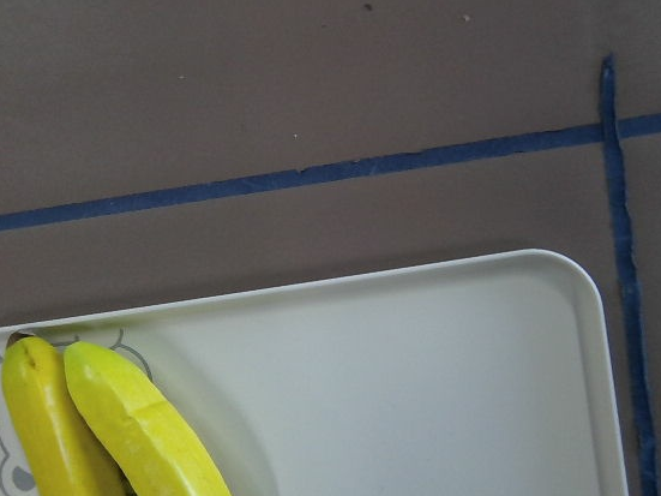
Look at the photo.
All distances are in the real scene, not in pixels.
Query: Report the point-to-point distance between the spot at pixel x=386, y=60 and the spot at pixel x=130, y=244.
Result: ~18.3 centimeters
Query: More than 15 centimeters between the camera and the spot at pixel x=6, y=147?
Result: Yes
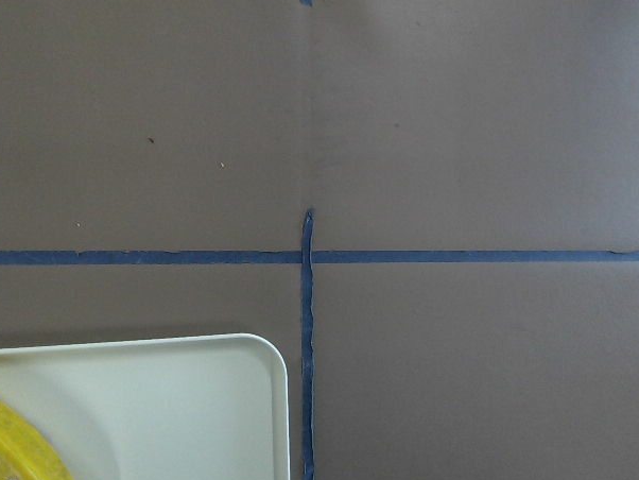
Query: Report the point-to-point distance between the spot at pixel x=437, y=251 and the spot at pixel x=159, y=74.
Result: ~26.4 centimeters
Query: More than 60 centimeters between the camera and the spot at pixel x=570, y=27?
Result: No
